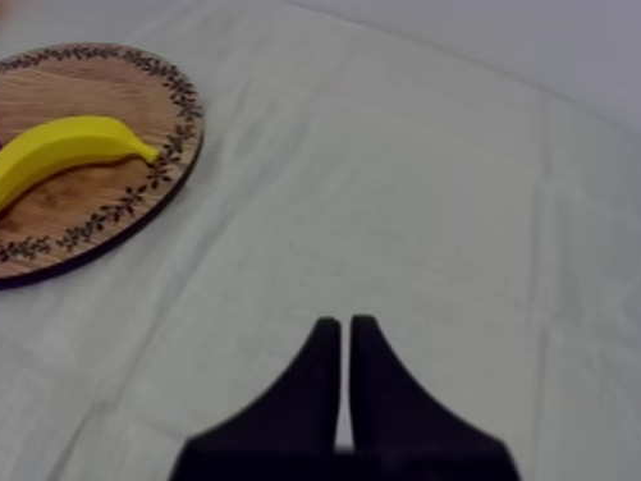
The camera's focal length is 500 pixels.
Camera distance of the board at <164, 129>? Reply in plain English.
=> Seen from the camera, the board at <164, 129> lies at a depth of 40.0 cm.
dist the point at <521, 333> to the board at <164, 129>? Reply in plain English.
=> The point at <521, 333> and the board at <164, 129> sit about 32.4 cm from each other.
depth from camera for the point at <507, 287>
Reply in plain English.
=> From the lens, the point at <507, 287> is about 35.1 cm away.
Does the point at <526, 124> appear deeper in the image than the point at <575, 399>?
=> yes
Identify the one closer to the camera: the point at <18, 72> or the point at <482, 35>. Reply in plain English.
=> Of the two, the point at <18, 72> and the point at <482, 35>, the one nearest the camera is the point at <18, 72>.
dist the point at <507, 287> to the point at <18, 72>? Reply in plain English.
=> Measured point to point, the point at <507, 287> and the point at <18, 72> are 51.7 cm apart.
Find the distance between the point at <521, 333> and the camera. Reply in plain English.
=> In this image, the depth of the point at <521, 333> is roughly 32.4 cm.
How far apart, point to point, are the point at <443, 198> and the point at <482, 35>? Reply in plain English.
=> Measured in 3D, the distance from the point at <443, 198> to the point at <482, 35> is 28.5 cm.
